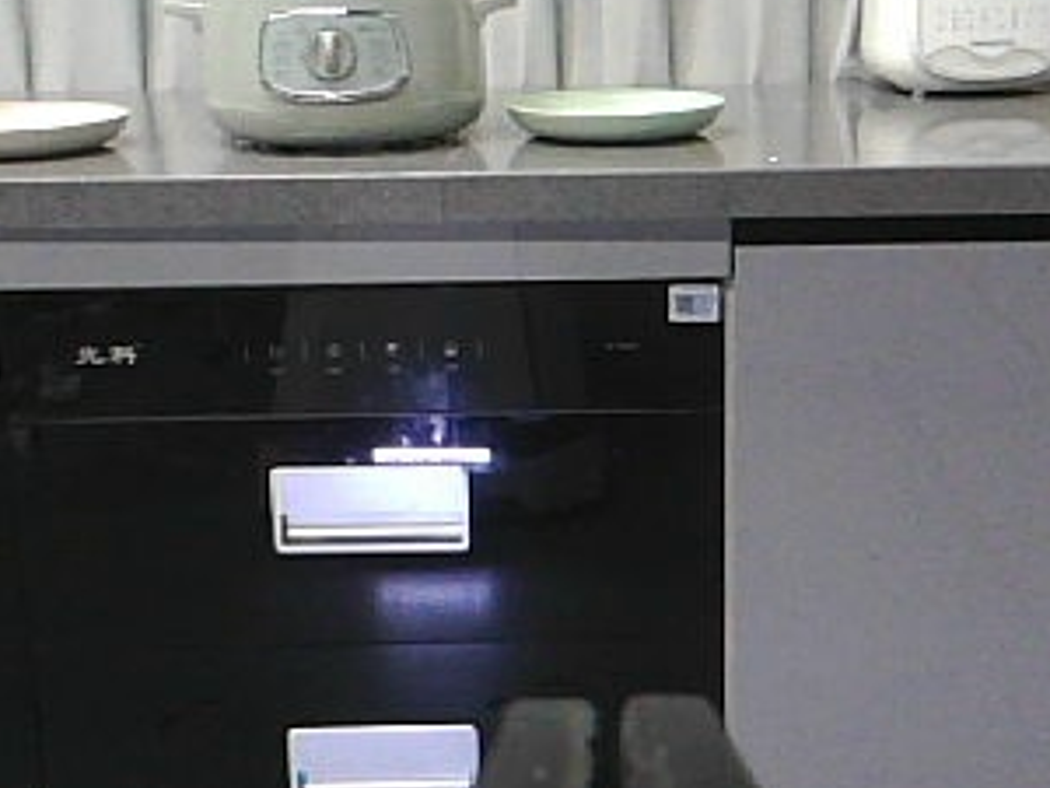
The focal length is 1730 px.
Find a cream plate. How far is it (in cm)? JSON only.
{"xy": [1, 131], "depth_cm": 141.7}
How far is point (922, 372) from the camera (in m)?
1.395
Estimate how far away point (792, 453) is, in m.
1.417
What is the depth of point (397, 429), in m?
1.415
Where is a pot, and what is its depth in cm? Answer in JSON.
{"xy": [306, 64], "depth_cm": 140.3}
